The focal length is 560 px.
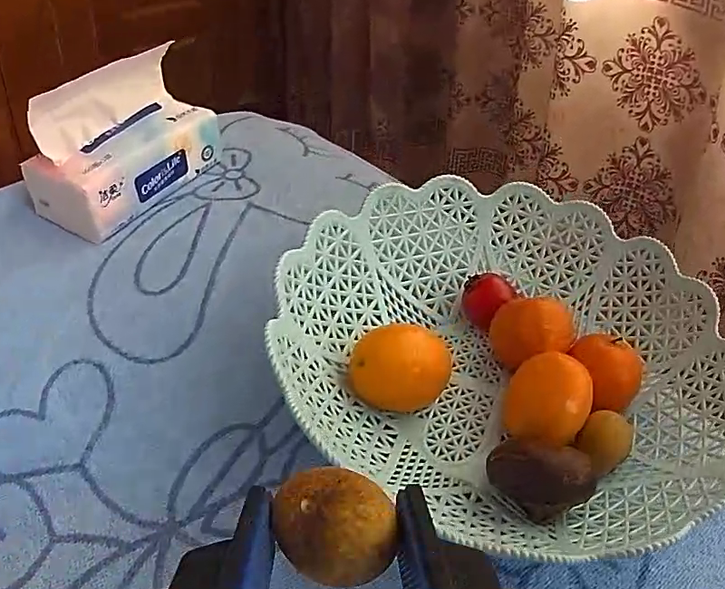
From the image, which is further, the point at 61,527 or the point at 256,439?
the point at 256,439

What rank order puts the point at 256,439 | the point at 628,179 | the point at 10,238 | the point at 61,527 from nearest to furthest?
the point at 61,527, the point at 256,439, the point at 10,238, the point at 628,179

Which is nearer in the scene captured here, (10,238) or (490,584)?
(490,584)

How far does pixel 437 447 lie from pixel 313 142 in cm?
31.4

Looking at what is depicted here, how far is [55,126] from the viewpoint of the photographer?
12.80 inches

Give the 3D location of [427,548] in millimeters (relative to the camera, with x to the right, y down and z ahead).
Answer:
(12, 44, 90)

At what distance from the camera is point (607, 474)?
215 mm

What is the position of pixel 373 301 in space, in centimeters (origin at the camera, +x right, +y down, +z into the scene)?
(0.6, 0.3, 27.7)

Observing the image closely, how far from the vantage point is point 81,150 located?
0.338 meters

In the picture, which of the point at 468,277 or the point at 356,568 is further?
the point at 468,277

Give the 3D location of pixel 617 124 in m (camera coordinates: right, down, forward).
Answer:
(0.313, -0.215, 0.616)

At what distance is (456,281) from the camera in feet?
0.990

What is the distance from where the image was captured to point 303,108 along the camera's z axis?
3.561ft

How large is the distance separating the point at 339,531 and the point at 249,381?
16.4 cm

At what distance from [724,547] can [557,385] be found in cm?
11.1

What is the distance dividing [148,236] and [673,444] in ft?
1.060

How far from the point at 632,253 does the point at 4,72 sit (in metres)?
1.279

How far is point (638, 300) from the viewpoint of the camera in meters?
0.273

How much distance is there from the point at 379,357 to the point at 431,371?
0.075 ft

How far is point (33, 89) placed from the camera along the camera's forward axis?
1051 millimetres

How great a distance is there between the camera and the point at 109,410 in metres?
0.237

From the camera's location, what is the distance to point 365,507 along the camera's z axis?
10.3 cm

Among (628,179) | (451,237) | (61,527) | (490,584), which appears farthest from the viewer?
(628,179)
